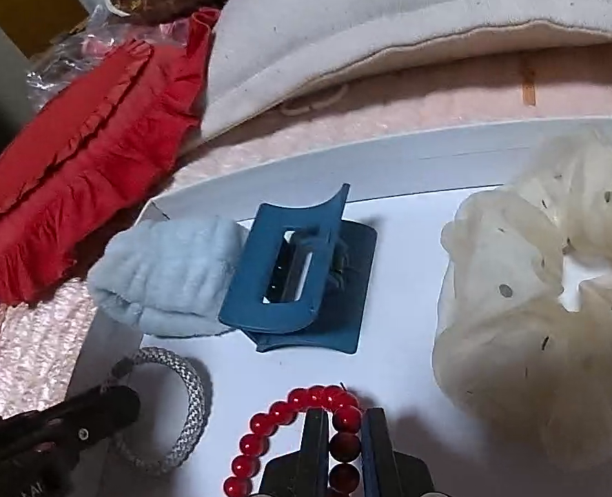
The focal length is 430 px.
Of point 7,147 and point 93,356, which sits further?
point 7,147

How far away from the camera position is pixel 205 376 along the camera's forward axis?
18.7cm

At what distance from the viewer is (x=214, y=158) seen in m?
0.29

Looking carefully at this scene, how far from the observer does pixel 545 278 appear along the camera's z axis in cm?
11.0

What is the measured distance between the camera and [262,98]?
265 millimetres

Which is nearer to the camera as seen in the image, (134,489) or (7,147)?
(134,489)

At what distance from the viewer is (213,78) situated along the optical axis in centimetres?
27.4

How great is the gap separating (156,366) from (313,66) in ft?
0.63

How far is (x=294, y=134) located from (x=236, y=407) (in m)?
0.19

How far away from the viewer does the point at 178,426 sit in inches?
6.95

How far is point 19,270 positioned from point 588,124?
1.248 feet

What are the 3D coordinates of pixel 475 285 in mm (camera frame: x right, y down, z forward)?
(51, 10, 120)

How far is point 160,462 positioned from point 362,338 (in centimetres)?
10.7

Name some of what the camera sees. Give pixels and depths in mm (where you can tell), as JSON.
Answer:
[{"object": "red bead bracelet", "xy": [262, 438]}, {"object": "cream dotted scrunchie", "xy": [585, 291], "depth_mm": 105}]

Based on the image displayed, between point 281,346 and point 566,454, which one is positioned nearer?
point 566,454

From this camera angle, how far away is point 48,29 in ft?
3.25

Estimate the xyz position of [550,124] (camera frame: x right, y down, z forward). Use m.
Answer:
(0.100, -0.056, 0.153)

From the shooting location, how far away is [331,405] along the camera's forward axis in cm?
14.4
